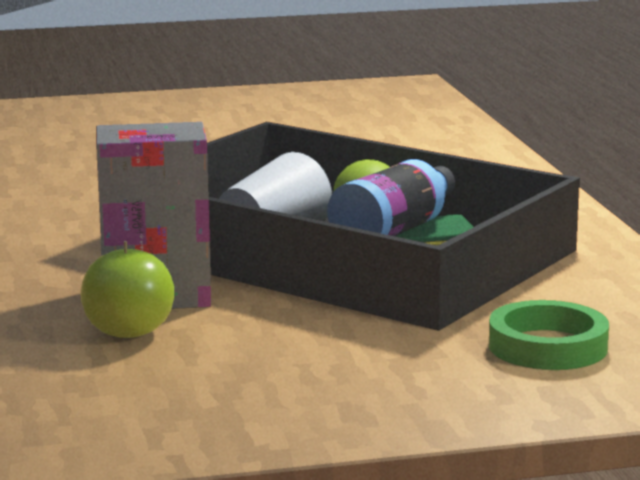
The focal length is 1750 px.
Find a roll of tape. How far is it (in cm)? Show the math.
Location: (548, 348)
Edge pixels: (489, 335), (608, 335)
Size in pixels = 608 − 489 = 119 px
True size ≈ 9.9 cm
Distance from the camera = focal length × true size ÷ size in pixels = 1750 × 9.9 ÷ 119 = 145.6 cm
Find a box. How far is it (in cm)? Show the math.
Location: (158, 200)
Edge pixels: (100, 218), (208, 214)
Size in pixels = √((208 − 100)² + (218 − 214)²) = 108 px
True size ≈ 9.5 cm
Distance from the camera = focal length × true size ÷ size in pixels = 1750 × 9.5 ÷ 108 = 153.9 cm
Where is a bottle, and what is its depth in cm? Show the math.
Location: (392, 198)
Edge pixels: (380, 171), (403, 231)
Size in pixels = √((403 − 380)² + (231 − 171)²) = 64 px
True size ≈ 5.9 cm
Distance from the camera = focal length × true size ÷ size in pixels = 1750 × 5.9 ÷ 64 = 161.3 cm
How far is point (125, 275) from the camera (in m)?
1.471
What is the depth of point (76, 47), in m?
5.700
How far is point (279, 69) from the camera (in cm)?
539.0
